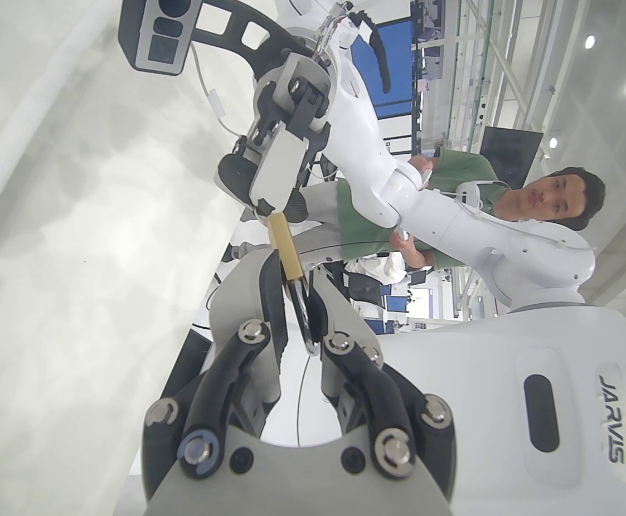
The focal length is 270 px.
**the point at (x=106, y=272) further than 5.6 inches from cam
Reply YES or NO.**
YES

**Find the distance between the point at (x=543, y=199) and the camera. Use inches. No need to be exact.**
33 inches

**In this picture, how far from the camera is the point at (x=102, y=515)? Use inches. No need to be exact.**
10 inches

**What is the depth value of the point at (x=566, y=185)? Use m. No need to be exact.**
0.82 meters

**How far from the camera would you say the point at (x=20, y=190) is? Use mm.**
198 millimeters

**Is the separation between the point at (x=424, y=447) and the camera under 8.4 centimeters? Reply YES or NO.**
YES

